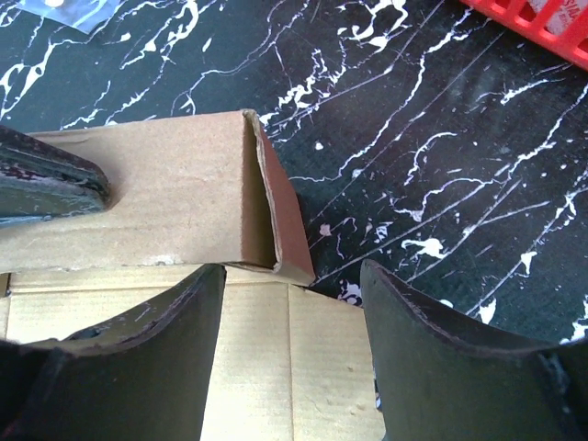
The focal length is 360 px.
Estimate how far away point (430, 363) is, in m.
0.074
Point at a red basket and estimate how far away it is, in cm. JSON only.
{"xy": [515, 14], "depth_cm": 17.9}
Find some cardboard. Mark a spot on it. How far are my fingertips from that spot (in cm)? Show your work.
Where the fingertips would meet: pixel (293, 271), depth ≈ 14.9 cm
Cardboard: pixel (205, 193), depth ≈ 11.2 cm
Forward = object depth - fingertip depth = 11.2 - 14.9 = -3.7 cm
Right of the fingertips ≈ -2.7 cm
Down from the fingertips ≈ -2.9 cm
Distance = sqrt(forward^2 + right^2 + down^2) = sqrt((-3.7)^2 + (-2.7)^2 + (-2.9)^2) = 5.4 cm
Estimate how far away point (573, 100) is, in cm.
19.0
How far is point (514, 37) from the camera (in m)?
0.201
